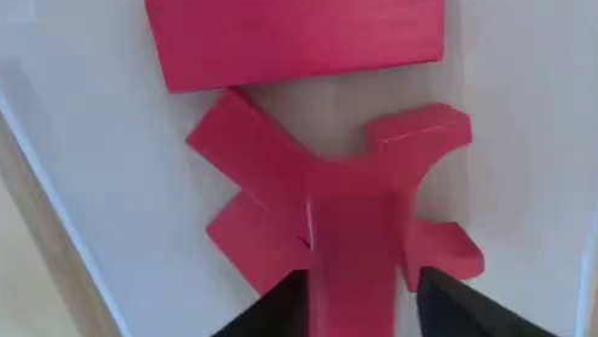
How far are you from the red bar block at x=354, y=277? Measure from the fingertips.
About 0.3 cm.

